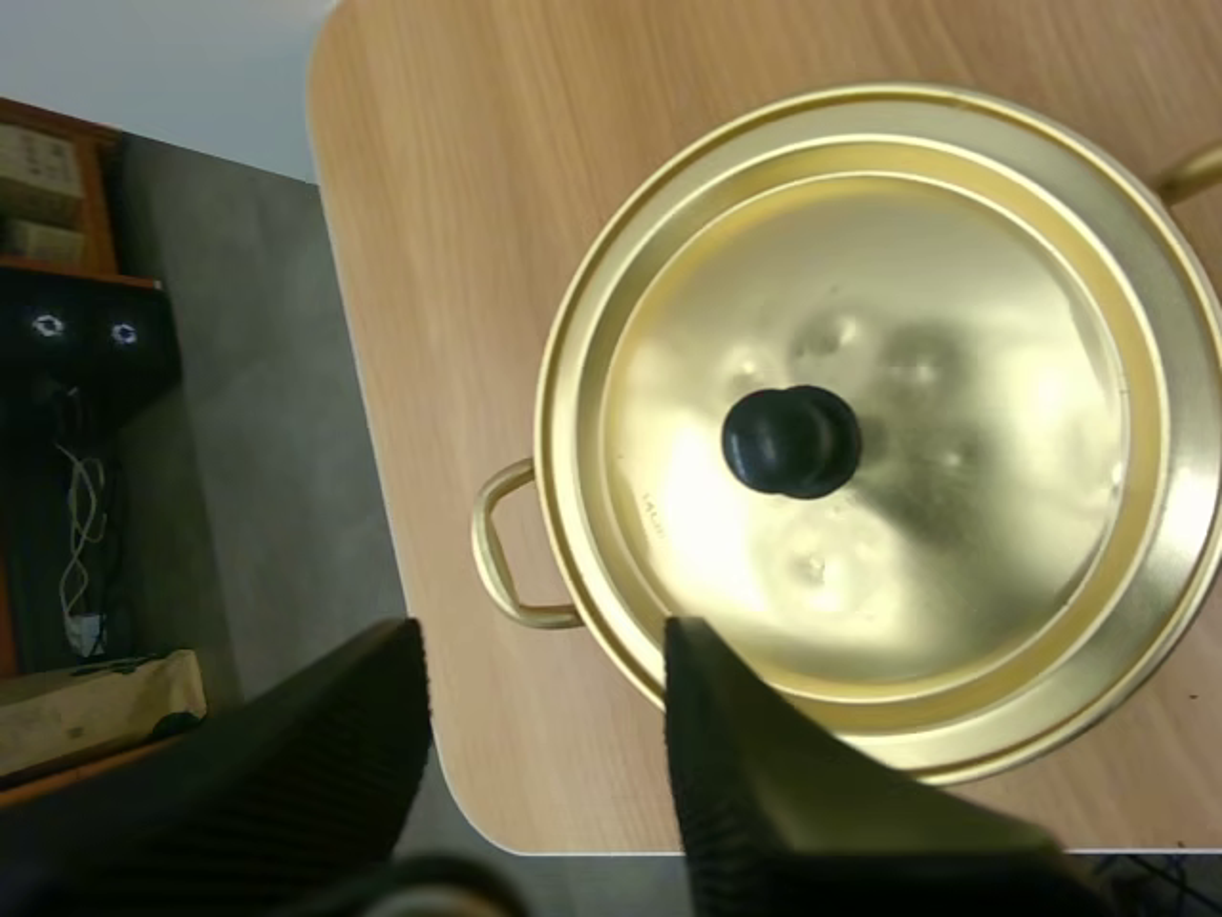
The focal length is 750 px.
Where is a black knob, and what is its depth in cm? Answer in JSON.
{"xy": [791, 442], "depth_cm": 16.1}
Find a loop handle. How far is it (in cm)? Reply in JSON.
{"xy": [493, 549], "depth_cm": 22.8}
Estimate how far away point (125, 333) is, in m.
1.741
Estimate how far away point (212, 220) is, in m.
1.669
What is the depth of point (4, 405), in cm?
169.7
